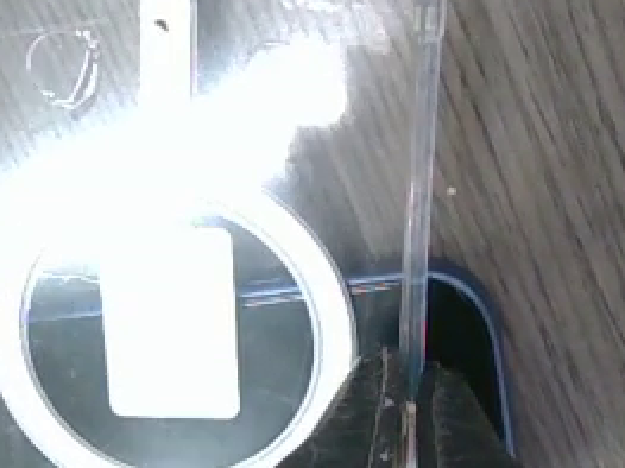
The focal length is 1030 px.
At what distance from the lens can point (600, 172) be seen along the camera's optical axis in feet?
0.49

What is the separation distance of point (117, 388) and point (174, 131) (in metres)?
0.04

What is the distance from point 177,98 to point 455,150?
0.138ft

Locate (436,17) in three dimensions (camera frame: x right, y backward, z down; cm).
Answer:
(1.8, -14.6, -3.1)

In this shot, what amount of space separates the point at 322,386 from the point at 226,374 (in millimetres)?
15

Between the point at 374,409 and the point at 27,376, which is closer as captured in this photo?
the point at 374,409

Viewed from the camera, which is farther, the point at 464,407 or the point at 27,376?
the point at 27,376

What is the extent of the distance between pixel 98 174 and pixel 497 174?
6.1 centimetres

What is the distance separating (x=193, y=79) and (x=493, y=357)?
2.43 inches

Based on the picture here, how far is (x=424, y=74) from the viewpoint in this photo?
14.9cm

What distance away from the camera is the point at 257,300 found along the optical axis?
16.1 cm

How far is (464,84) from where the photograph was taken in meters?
0.15

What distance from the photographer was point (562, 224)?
152mm

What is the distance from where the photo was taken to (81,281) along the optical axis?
166 mm

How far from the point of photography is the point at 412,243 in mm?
157

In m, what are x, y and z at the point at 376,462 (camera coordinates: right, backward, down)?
(0.007, -0.102, 0.023)

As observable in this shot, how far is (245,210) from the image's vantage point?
158 mm

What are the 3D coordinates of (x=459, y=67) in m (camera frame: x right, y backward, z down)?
(0.022, -0.148, -0.024)

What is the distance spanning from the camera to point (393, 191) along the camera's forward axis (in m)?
0.15
